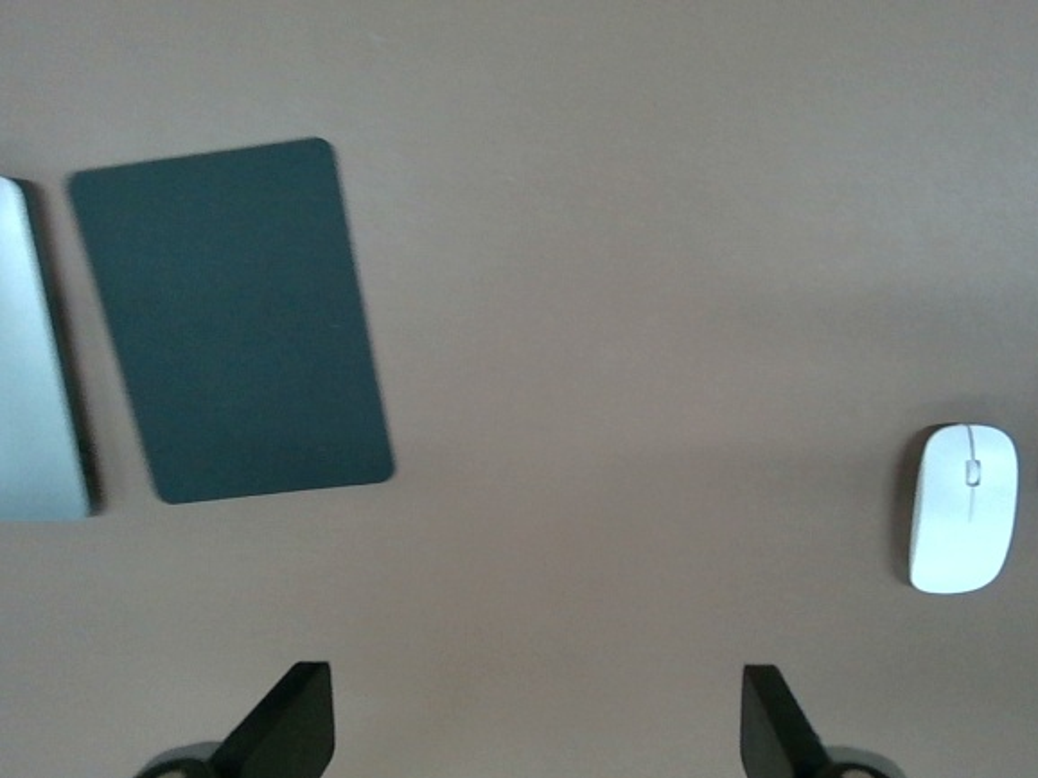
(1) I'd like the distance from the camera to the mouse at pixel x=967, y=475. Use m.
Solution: 0.417 meters
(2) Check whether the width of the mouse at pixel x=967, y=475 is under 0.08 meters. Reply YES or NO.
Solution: YES
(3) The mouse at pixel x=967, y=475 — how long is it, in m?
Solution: 0.109 meters
